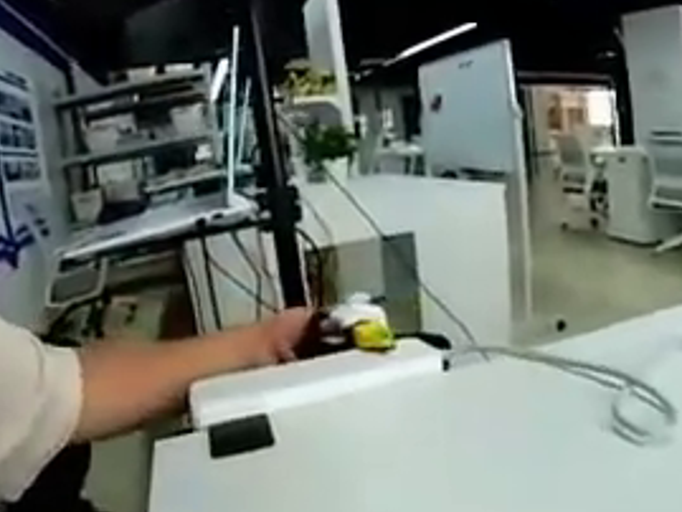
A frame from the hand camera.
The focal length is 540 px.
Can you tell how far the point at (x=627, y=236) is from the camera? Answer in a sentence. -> The point at (x=627, y=236) sits 397.1 cm from the camera.
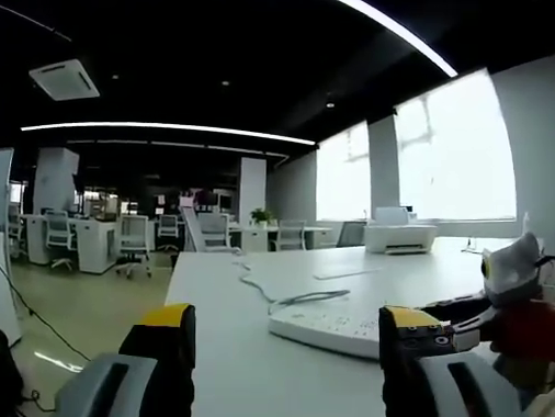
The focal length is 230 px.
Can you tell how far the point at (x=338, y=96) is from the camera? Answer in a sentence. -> The point at (x=338, y=96) sits 327.8 cm from the camera.
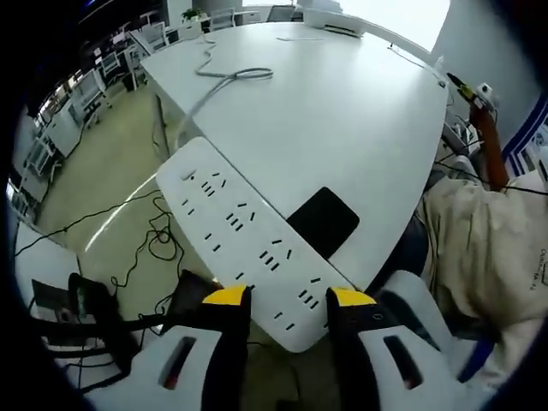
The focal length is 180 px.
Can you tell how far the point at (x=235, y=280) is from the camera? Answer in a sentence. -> The point at (x=235, y=280) sits 12.5 cm from the camera.
